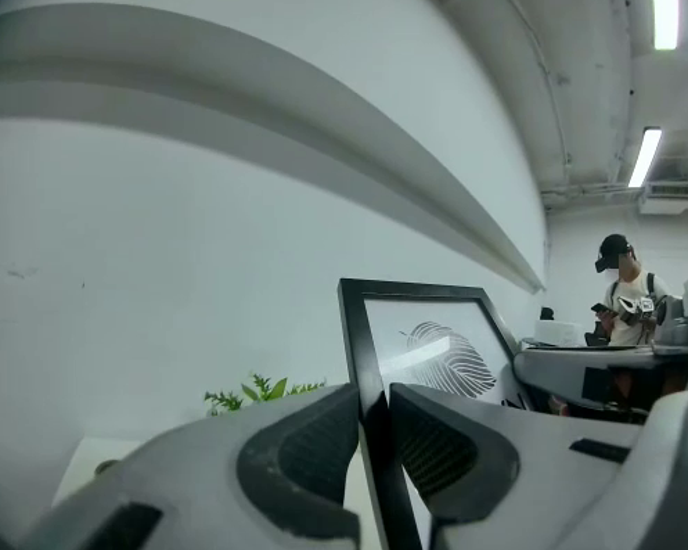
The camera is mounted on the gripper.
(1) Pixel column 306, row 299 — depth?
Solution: 48 cm
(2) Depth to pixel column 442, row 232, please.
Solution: 81 cm
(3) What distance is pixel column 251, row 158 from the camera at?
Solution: 40 cm
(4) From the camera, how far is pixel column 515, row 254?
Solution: 121 cm
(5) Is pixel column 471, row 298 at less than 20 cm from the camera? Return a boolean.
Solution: true
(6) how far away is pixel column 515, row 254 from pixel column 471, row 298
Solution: 154 cm
